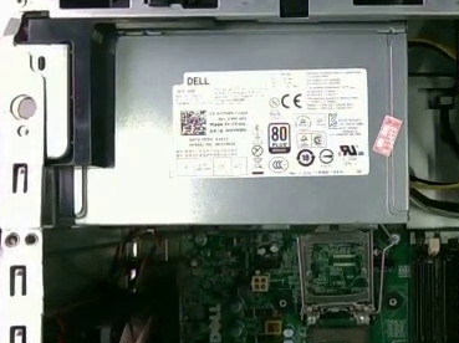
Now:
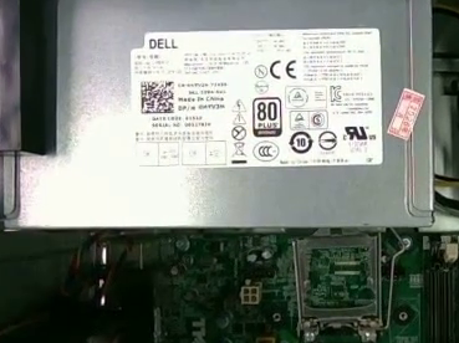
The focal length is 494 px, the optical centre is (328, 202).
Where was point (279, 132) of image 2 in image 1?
[288, 150]
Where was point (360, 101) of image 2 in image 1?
[351, 125]
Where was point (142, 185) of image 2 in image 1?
[182, 191]
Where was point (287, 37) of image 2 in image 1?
[295, 76]
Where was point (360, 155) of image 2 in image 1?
[351, 168]
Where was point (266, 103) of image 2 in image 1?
[278, 127]
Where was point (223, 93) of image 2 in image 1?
[244, 120]
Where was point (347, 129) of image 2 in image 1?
[341, 147]
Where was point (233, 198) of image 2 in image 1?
[250, 201]
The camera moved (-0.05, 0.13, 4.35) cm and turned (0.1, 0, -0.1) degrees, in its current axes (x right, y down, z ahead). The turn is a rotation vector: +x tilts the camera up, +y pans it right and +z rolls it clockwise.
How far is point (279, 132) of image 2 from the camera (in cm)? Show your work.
Same point in image 1: (288, 150)
Lens distortion: small
Corrected for the turn = (288, 150) rotated by (-0.1, 0, 0.1) degrees = (288, 151)
Disparity in y = 151 − 132 = 19 px
Pixels from centre = 151 − 202 = -51 px
Depth = (focal length × move down − pixels from centre × move ahead) ÷ disparity = (494 × 0.13 − (-51) × 4.35) ÷ 19 = (64.22 − (-221.85)) ÷ 19 = 286.07 ÷ 19 = 15.1 cm
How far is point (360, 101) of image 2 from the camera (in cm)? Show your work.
Same point in image 1: (351, 125)
Lens distortion: small
Corrected for the turn = (351, 125) rotated by (-0.1, 0, 0.1) degrees = (351, 126)
Disparity in y = 126 − 101 = 25 px
Pixels from centre = 126 − 202 = -76 px
Depth = (focal length × move down − pixels from centre × move ahead) ÷ disparity = (494 × 0.13 − (-76) × 4.35) ÷ 25 = (64.22 − (-330.6)) ÷ 25 = 394.82 ÷ 25 = 15.8 cm
